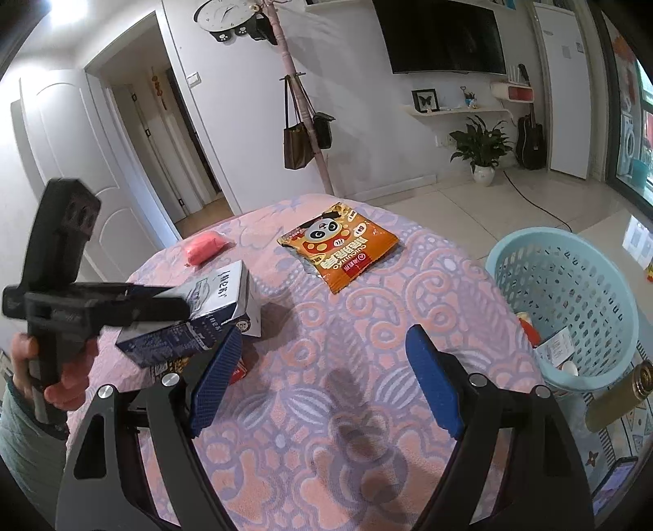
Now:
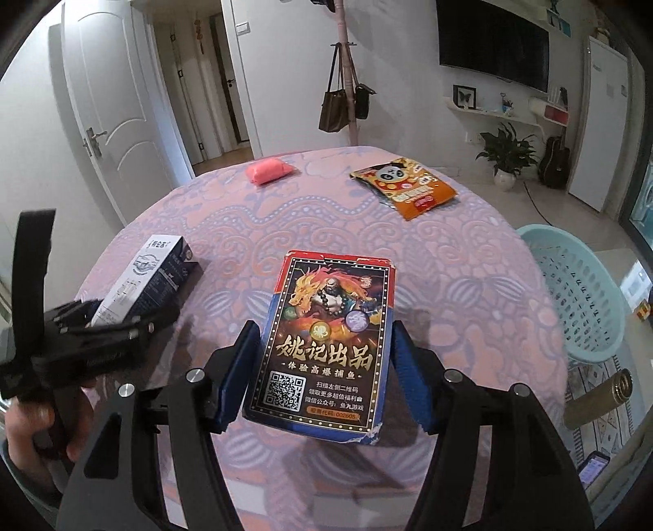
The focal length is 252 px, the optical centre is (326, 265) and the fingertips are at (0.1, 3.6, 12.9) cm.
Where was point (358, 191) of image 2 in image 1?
[286, 261]
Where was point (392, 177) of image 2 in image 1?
[323, 233]
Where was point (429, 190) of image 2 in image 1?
[363, 244]
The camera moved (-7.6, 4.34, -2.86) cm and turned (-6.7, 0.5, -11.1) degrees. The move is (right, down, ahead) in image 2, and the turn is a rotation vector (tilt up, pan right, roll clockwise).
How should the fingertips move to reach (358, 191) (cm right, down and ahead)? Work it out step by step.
In image 1: (286, 261)
Lens distortion: small
With the camera's turn undone = (286, 261) rotated by (6.7, -0.5, 11.1) degrees = (288, 224)
Parallax in x = 288 − 358 = -70 px
Pixels from centre = 288 − 326 = -38 px
Depth = (focal length × move right − pixels from centre × move ahead) ÷ parallax = (252 × (-7.6) − (-38) × (-2.86)) ÷ (-70) = (-1915.2 − 108.68) ÷ (-70) = -2023.88 ÷ (-70) = 28.9 cm
Right of the camera ≈ 3.9 cm
Down from the camera ≈ -8.8 cm
Offset = (right, down, depth) − fingertips = (3.9, -8.8, 28.9) − (0.1, 3.6, 12.9) = (3.8, -12.4, 16.0) cm
Between the fingers? no
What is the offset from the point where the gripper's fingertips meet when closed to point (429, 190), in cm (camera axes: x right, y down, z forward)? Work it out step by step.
In image 1: (363, 244)
Lens distortion: too large to triangulate
Depth ≈ 24.8 cm
Right of the camera ≈ 11.3 cm
Down from the camera ≈ -8.1 cm
Offset = (right, down, depth) − fingertips = (11.3, -8.1, 24.8) − (0.1, 3.6, 12.9) = (11.2, -11.7, 11.9) cm
Between the fingers? no
